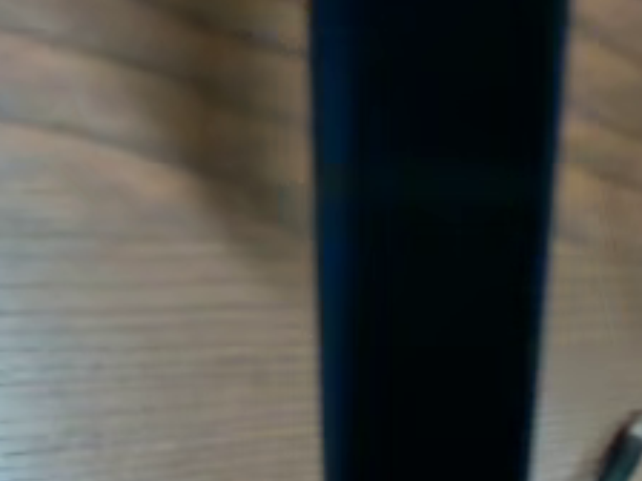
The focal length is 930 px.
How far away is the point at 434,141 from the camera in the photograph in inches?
1.77

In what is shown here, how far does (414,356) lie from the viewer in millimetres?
48

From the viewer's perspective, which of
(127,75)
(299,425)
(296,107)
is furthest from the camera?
(299,425)

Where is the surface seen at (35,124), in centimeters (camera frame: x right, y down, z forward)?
(-4.9, -2.0, 17.1)

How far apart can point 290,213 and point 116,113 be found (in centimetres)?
4.6

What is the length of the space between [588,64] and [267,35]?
0.092m

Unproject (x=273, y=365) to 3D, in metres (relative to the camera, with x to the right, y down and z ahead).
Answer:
(-0.011, 0.030, 0.223)

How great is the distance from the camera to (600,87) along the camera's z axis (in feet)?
0.791

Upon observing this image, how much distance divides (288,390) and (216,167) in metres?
0.064

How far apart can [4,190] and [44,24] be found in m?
0.030

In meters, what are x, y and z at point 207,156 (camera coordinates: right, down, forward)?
(-0.022, -0.016, 0.191)

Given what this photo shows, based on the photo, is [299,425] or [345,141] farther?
[299,425]

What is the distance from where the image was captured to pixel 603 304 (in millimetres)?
284

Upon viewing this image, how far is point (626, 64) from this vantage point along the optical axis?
24.3 cm

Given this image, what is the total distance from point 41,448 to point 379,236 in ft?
0.559

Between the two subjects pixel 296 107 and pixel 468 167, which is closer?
pixel 468 167

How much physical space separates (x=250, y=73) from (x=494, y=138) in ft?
0.485

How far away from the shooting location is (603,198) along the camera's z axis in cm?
26.1

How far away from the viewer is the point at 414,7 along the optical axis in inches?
1.71

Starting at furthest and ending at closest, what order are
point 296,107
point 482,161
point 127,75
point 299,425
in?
point 299,425, point 296,107, point 127,75, point 482,161

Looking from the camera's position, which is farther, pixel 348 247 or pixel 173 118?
pixel 173 118

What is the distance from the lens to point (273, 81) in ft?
0.628

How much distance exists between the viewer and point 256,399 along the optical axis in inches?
8.85
